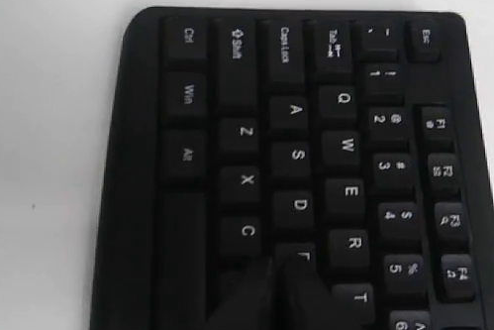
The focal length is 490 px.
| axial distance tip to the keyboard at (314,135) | 7.9 cm |
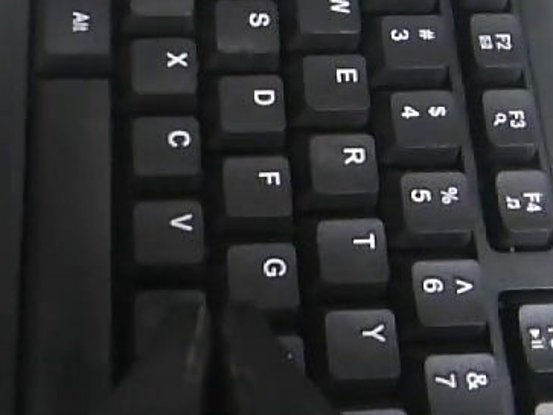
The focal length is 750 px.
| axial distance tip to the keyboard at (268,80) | 6.4 cm |
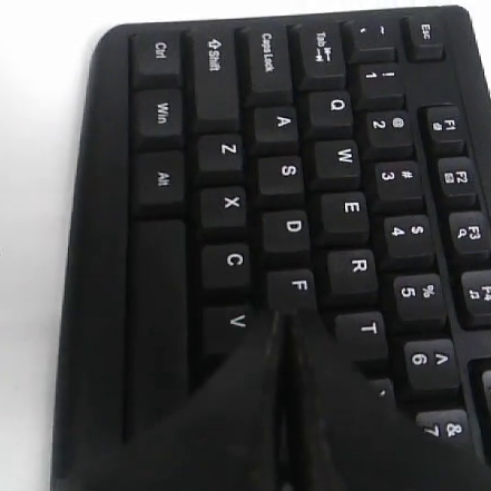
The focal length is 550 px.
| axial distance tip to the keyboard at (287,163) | 7.4 cm |
